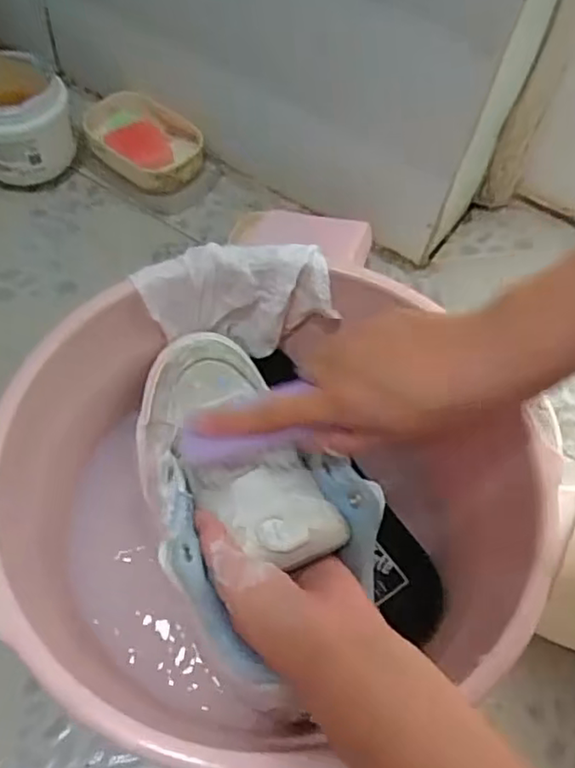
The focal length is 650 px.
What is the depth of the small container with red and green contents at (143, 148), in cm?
65.1
